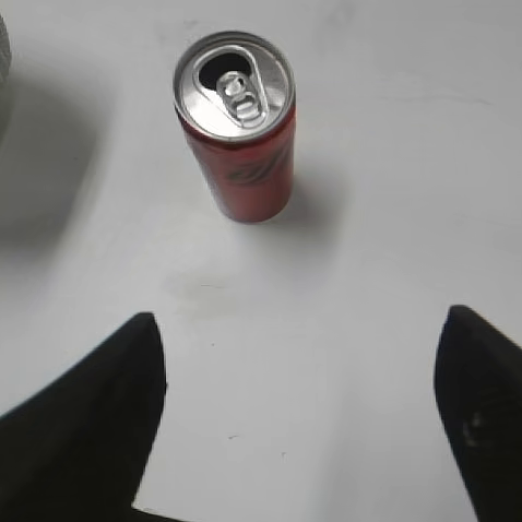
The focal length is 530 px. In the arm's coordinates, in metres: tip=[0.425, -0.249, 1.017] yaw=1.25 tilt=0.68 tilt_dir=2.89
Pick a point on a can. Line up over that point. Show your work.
Can: pixel (237, 125)
Where the gripper would land: (317, 371)
Offset right in the picture ~ -0.031 m
Offset up in the picture ~ 0.103 m
Picture right, in the arm's axes = (cos(yaw), sin(yaw)) = (cos(1.25), sin(1.25)) = (0.315, 0.949)
Picture up, in the arm's axes = (-sin(yaw), cos(yaw)) = (-0.949, 0.315)
Move = offset right * picture right + offset up * picture up = -0.031 * (0.315, 0.949) + 0.103 * (-0.949, 0.315) = (-0.108, 0.003) m
Goal = tip + move = (0.425, -0.249) + (-0.108, 0.003) = (0.317, -0.246) m
Length of the move = sqrt((-0.108)**2 + 0.003**2) = 0.108 m
Lined up already (within 0.02 m)? 0.108 >= 0.02, so no
